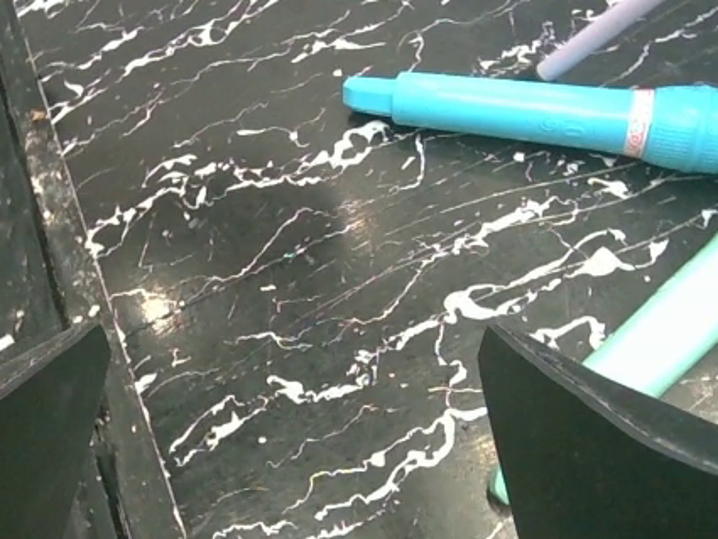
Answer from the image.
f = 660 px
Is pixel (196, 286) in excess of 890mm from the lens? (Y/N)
N
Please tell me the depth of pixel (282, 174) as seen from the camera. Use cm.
roughly 41.4cm
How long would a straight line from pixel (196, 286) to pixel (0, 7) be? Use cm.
roughly 35.3cm
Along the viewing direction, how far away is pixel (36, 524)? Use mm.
roughly 109mm
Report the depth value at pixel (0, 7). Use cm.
roughly 53.8cm
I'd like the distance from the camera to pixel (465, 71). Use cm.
roughly 43.3cm
